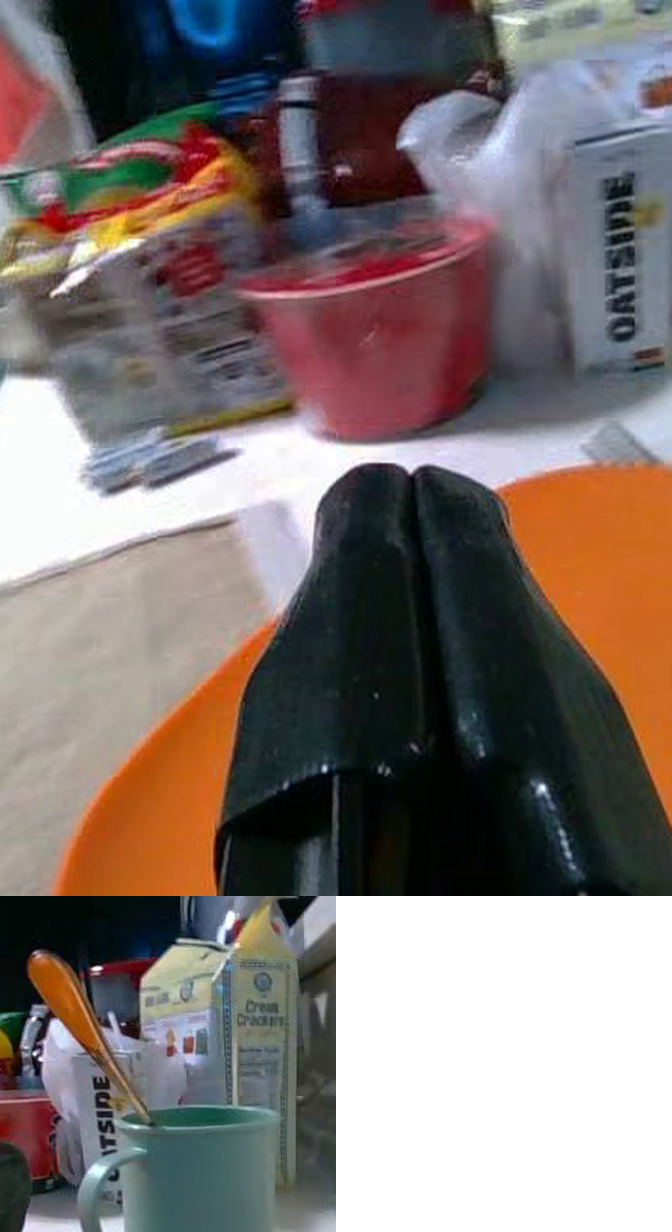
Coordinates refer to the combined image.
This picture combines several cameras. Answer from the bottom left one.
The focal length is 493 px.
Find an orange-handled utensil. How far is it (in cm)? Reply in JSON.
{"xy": [80, 1011], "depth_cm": 17.9}
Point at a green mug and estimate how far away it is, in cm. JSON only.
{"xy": [195, 1198], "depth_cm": 21.7}
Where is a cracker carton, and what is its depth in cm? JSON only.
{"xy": [227, 1025], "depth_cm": 36.5}
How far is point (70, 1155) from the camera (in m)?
0.402
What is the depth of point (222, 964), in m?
0.363
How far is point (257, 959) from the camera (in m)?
0.366
